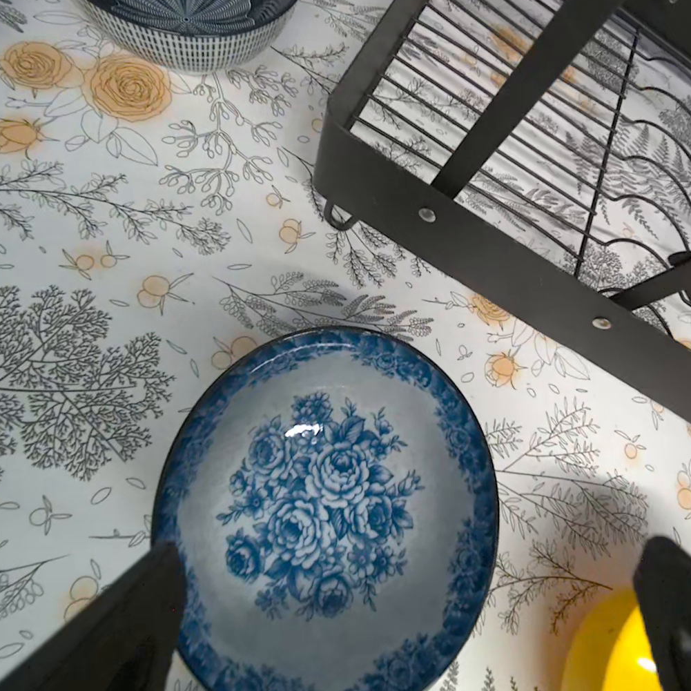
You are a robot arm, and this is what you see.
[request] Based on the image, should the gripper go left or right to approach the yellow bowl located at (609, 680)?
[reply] Right
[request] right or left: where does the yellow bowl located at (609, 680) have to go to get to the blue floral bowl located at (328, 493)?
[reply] Left
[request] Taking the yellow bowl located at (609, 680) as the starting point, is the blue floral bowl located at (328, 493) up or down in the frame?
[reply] Up
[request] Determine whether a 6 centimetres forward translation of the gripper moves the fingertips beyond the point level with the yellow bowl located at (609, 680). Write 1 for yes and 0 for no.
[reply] 1
